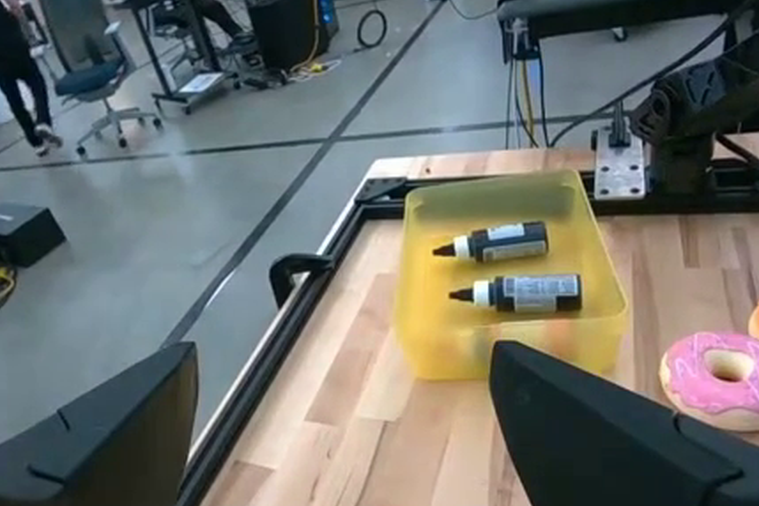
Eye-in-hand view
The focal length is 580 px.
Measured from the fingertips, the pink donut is 43.0 cm away.
